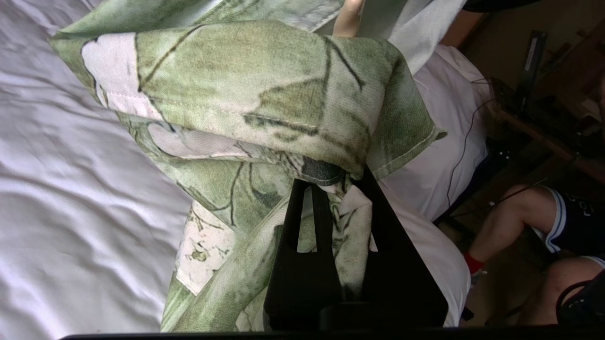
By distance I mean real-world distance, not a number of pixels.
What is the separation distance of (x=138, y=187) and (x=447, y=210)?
3.724 feet

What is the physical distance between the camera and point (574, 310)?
35.2 cm

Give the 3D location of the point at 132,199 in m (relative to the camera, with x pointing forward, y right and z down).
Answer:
(0.366, -0.205, 0.031)

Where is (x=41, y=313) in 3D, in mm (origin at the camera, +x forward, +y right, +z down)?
(254, -218, 117)

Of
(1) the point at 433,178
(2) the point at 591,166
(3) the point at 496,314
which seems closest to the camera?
(2) the point at 591,166

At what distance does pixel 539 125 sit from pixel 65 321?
43.58 inches

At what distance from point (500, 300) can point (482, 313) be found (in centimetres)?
15.9

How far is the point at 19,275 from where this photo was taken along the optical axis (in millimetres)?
266

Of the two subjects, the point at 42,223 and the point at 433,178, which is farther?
the point at 433,178

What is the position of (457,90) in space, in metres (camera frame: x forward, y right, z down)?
(1.201, 0.616, -0.330)

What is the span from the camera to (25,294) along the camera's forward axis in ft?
0.848

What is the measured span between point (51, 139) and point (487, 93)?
128.6 centimetres

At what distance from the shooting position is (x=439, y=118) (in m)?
1.066

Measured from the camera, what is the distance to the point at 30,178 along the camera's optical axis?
0.329 metres

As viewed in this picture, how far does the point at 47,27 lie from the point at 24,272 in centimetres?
45.9

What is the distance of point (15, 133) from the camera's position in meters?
0.356

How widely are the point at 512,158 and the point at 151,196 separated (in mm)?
1157

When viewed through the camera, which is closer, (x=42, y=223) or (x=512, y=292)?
(x=42, y=223)

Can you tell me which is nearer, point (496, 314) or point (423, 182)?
point (423, 182)

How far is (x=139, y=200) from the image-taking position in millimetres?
369

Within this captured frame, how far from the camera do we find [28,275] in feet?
0.882

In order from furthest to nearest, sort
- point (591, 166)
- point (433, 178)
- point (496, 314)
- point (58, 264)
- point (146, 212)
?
point (496, 314), point (433, 178), point (591, 166), point (146, 212), point (58, 264)

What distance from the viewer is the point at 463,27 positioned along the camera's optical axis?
6.383 feet
